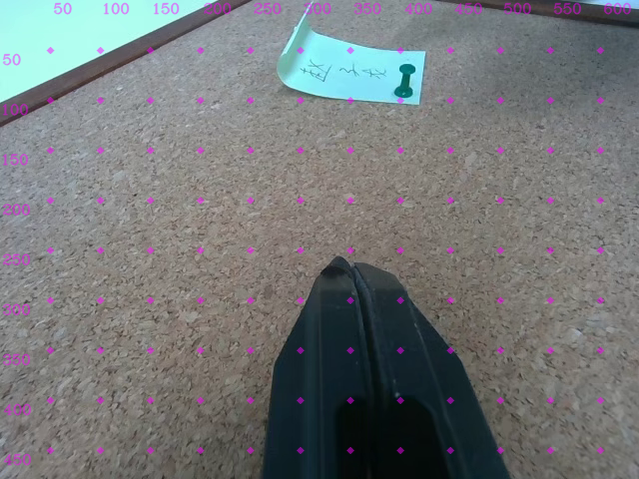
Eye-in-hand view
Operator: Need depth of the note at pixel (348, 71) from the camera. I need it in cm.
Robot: 18.5
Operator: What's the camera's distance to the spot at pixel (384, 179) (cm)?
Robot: 13.5
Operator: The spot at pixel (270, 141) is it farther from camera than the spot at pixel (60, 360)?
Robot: Yes
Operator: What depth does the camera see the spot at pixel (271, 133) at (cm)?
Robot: 15.7
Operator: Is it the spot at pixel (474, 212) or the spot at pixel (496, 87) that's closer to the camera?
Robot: spot at pixel (474, 212)
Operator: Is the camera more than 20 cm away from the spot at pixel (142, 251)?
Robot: No
